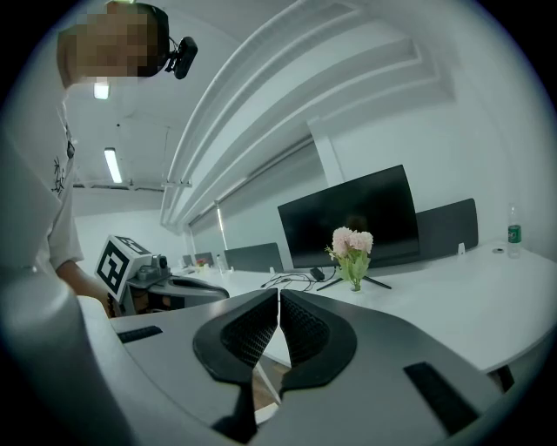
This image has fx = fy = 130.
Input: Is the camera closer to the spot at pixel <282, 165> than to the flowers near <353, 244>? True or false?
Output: false
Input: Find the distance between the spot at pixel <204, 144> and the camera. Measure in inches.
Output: 41.1
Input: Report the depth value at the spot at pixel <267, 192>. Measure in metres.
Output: 1.338
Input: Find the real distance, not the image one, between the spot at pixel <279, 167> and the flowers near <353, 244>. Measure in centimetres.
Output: 109.9
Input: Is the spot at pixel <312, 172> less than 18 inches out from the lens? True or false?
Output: false
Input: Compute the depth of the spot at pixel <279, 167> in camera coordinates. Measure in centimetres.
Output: 122.1
